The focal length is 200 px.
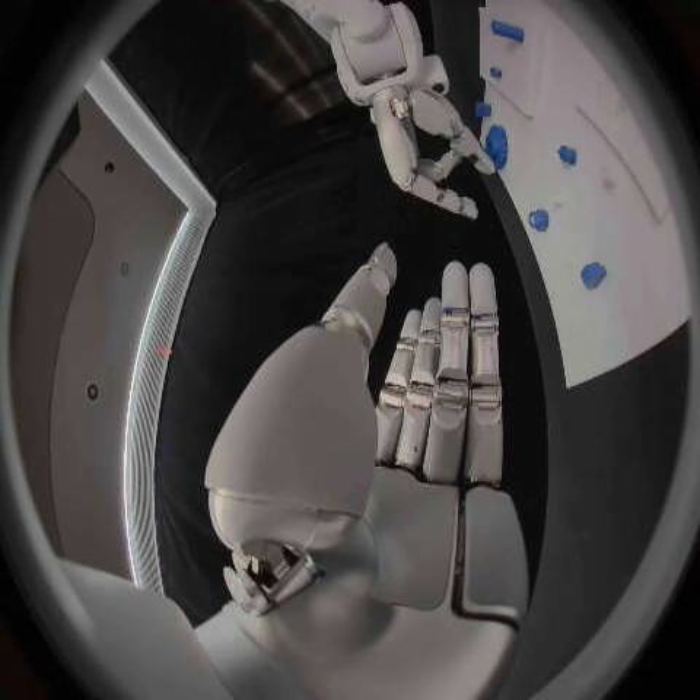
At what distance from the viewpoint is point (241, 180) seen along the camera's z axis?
1.291m

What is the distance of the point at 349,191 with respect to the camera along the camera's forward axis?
0.901 meters

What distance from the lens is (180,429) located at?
2.792 ft

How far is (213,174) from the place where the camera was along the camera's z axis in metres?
1.172

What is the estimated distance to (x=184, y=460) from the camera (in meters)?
0.795

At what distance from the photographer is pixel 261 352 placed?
79.5cm

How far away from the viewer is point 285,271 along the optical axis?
876mm

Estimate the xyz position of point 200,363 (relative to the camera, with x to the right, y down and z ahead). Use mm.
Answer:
(-849, 57, 907)

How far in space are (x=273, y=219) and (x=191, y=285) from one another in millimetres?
762

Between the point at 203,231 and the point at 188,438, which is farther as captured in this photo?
the point at 203,231

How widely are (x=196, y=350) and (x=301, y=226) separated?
0.831 metres

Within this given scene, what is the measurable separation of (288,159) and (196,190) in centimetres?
78.6

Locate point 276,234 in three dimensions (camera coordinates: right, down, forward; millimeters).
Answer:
(-427, -520, 981)

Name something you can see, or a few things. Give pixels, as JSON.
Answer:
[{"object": "gear", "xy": [498, 148]}]

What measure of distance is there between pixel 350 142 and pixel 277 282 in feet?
3.093

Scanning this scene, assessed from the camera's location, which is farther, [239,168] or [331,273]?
[239,168]

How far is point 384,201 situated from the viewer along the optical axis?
810 mm
